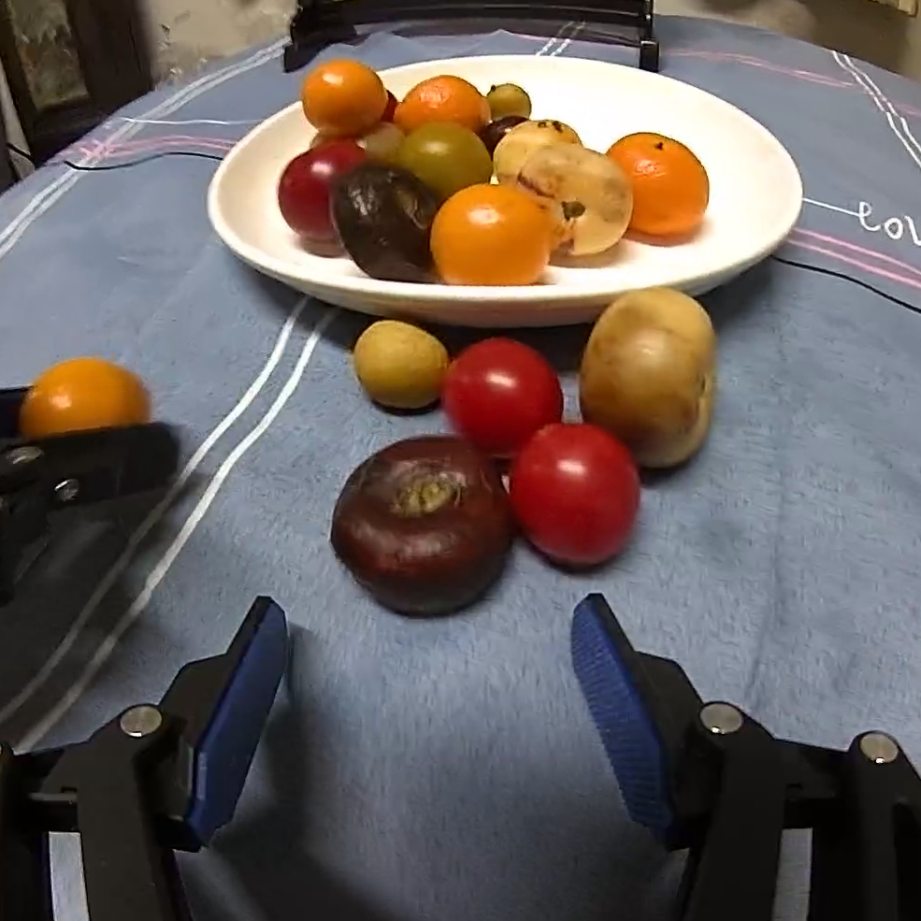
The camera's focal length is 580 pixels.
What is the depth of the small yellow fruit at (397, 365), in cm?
16.2
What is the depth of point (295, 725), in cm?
11.5
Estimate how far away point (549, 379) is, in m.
0.139
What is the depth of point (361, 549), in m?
0.121
